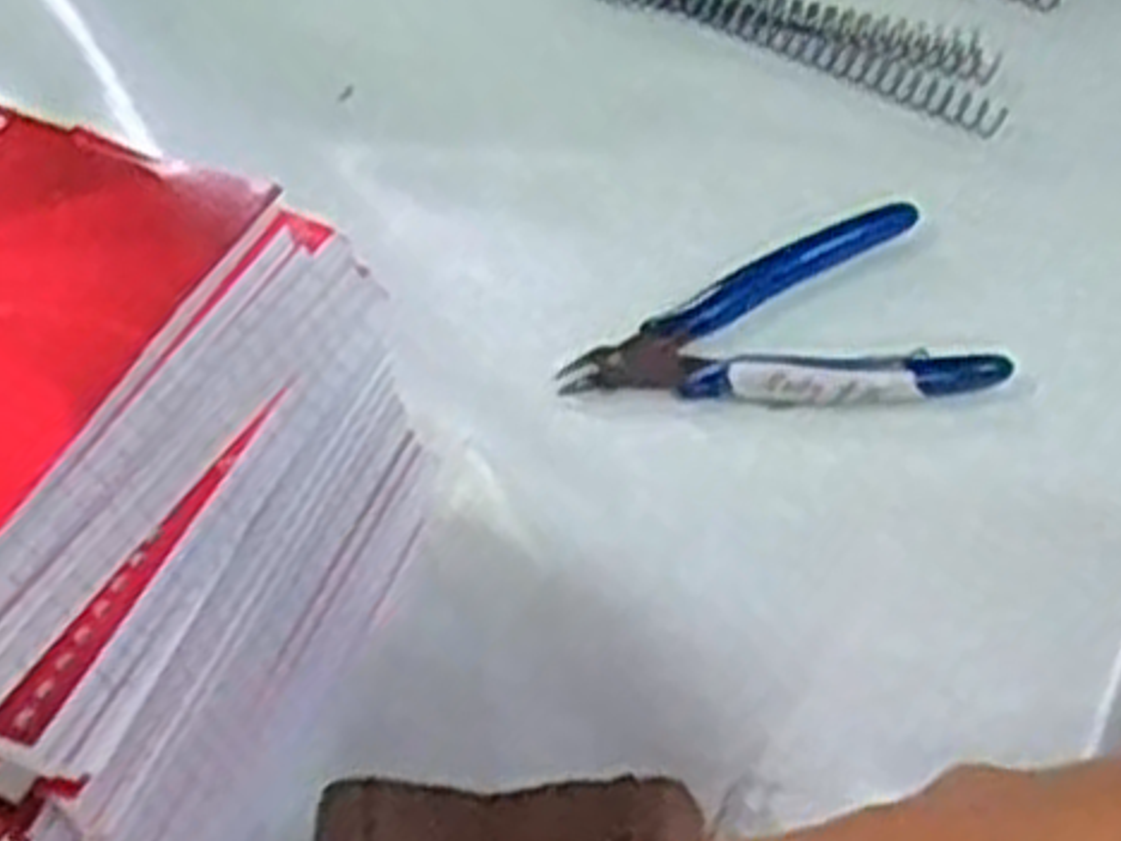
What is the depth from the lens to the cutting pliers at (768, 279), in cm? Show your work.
Edge pixels: (555, 387), (1010, 358)
Actual size across the view ≈ 13.3 cm
Size in pixels = √((1010 - 555)² + (387 - 358)²) = 456 px
Focal length ≈ 1740 px
Distance = focal length · actual size / size in pixels = 1740 · 13.3 / 456 = 50.8 cm
